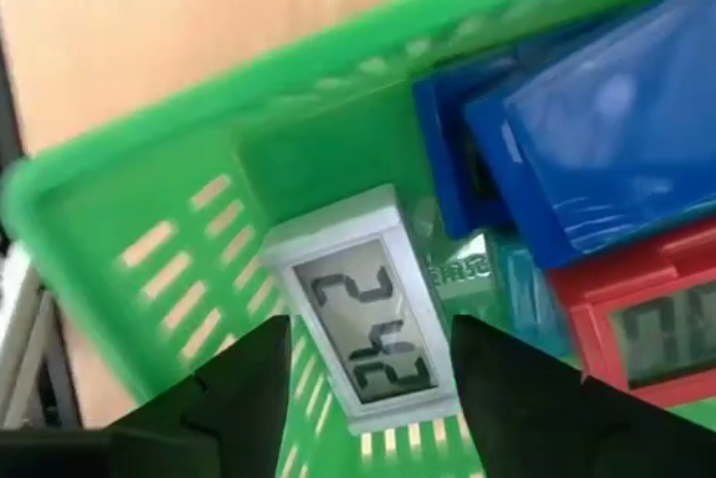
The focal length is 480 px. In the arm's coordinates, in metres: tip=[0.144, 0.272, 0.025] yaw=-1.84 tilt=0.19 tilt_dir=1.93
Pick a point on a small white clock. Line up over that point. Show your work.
Small white clock: pixel (358, 316)
Spot straight below the gripper: (371, 325)
Gap right in the image ≈ -0.003 m
Gap up in the image ≈ 0.001 m
Image right, in the arm's axes = (cos(yaw), sin(yaw)) = (cos(-1.84), sin(-1.84)) = (-0.266, -0.964)
Image up, in the arm's axes = (-sin(yaw), cos(yaw)) = (0.964, -0.266)
Move = gap right × image right + gap up × image up = -0.003 × (-0.266, -0.964) + 0.001 × (0.964, -0.266) = (0.002, 0.003) m
Goal = tip + move = (0.144, 0.272) + (0.002, 0.003) = (0.146, 0.275) m
Distance to move = √(0.002² + 0.003²) = 0.004 m
Lined up already (within 0.02 m)? 0.004 < 0.02, so yes
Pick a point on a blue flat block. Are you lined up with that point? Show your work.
Blue flat block: pixel (647, 118)
Spot straight below the gripper: (371, 325)
Gap right in the image ≈ 0.041 m
Gap up in the image ≈ 0.052 m
Image right, in the arm's axes = (cos(yaw), sin(yaw)) = (cos(-1.84), sin(-1.84)) = (-0.266, -0.964)
Image up, in the arm's axes = (-sin(yaw), cos(yaw)) = (0.964, -0.266)
Move = gap right × image right + gap up × image up = 0.041 × (-0.266, -0.964) + 0.052 × (0.964, -0.266) = (0.039, -0.053) m
Goal = tip + move = (0.144, 0.272) + (0.039, -0.053) = (0.183, 0.219) m
Distance to move = √(0.039² + (-0.053)²) = 0.066 m
Lined up (within 0.02 m)? 0.066 ≥ 0.02, so no
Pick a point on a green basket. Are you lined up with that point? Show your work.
Green basket: pixel (146, 237)
Spot straight below the gripper: (371, 325)
Gap right in the image ≈ -0.037 m
Gap up in the image ≈ 0.032 m
Image right, in the arm's axes = (cos(yaw), sin(yaw)) = (cos(-1.84), sin(-1.84)) = (-0.266, -0.964)
Image up, in the arm's axes = (-sin(yaw), cos(yaw)) = (0.964, -0.266)
Move = gap right × image right + gap up × image up = -0.037 × (-0.266, -0.964) + 0.032 × (0.964, -0.266) = (0.041, 0.027) m
Goal = tip + move = (0.144, 0.272) + (0.041, 0.027) = (0.185, 0.299) m
Distance to move = √(0.041² + 0.027²) = 0.049 m
Lined up (within 0.02 m)? 0.049 ≥ 0.02, so no
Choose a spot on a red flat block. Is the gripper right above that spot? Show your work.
Red flat block: pixel (675, 324)
Spot straight below the gripper: (371, 325)
Gap right in the image ≈ 0.058 m
Gap up in the image ≈ 0.013 m
Image right, in the arm's axes = (cos(yaw), sin(yaw)) = (cos(-1.84), sin(-1.84)) = (-0.266, -0.964)
Image up, in the arm's axes = (-sin(yaw), cos(yaw)) = (0.964, -0.266)
Move = gap right × image right + gap up × image up = 0.058 × (-0.266, -0.964) + 0.013 × (0.964, -0.266) = (-0.003, -0.059) m
Goal = tip + move = (0.144, 0.272) + (-0.003, -0.059) = (0.141, 0.213) m
Distance to move = √((-0.003)² + (-0.059)²) = 0.059 m
Lined up (within 0.02 m)? 0.059 ≥ 0.02, so no
